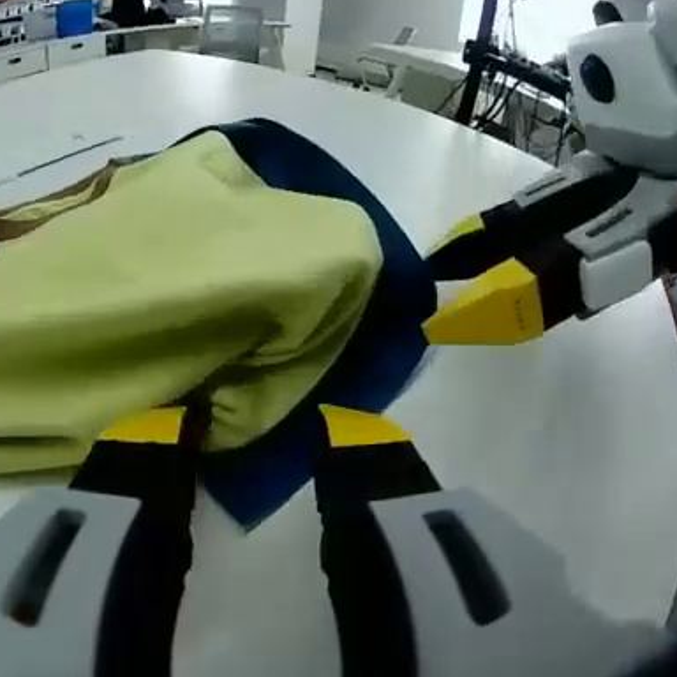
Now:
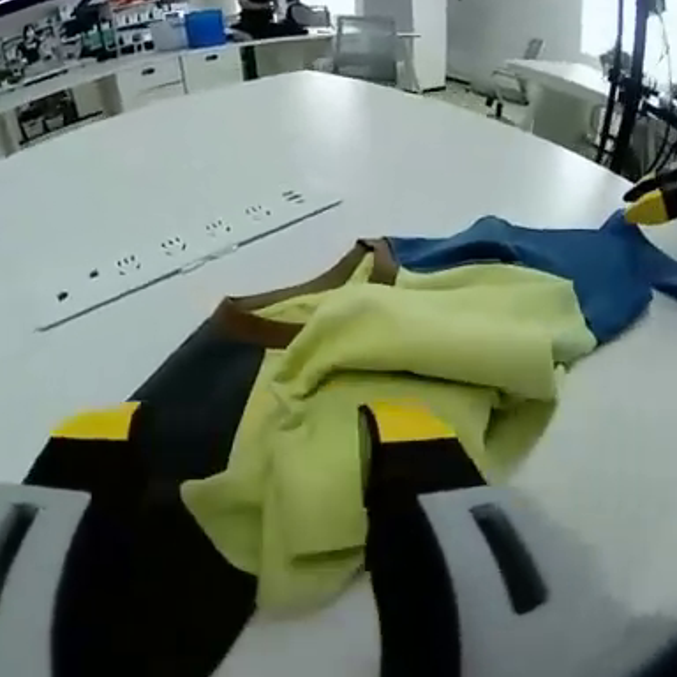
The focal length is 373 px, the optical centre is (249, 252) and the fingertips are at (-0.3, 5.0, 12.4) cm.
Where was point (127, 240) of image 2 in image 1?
out of view
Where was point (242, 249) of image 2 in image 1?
[22, 177]
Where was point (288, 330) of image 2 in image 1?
[22, 227]
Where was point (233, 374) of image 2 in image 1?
out of view
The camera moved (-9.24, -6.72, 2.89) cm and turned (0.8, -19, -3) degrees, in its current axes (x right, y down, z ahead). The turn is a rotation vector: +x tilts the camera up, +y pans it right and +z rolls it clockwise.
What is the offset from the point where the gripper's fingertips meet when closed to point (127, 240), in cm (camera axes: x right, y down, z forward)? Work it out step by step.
Same point in image 1: out of view, so can't triangulate
Depth ≈ 33.2 cm
Right of the camera ≈ -11.3 cm
Down from the camera ≈ -1.1 cm
From the fingertips = (right, down, depth) - fingertips = (-11.3, -1.1, 33.2) - (-0.3, 5.0, 12.4) = (-11.0, -6.1, 20.8) cm
Between the fingers? no
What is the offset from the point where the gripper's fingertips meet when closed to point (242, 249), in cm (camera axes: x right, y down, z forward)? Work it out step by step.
Same point in image 1: (22, 177)
Lens distortion: too large to triangulate
Depth ≈ 30.5 cm
Right of the camera = (x - centre x) · depth / focal length = (242 - 249) · 30.5 / 373 = -0.6 cm
Down from the camera = (y - centre y) · depth / focal length = (249 - 252) · 30.5 / 373 = -0.2 cm
From the fingertips = (right, down, depth) - fingertips = (-0.6, -0.2, 30.5) - (-0.3, 5.0, 12.4) = (-0.3, -5.2, 18.1) cm
Between the fingers? no
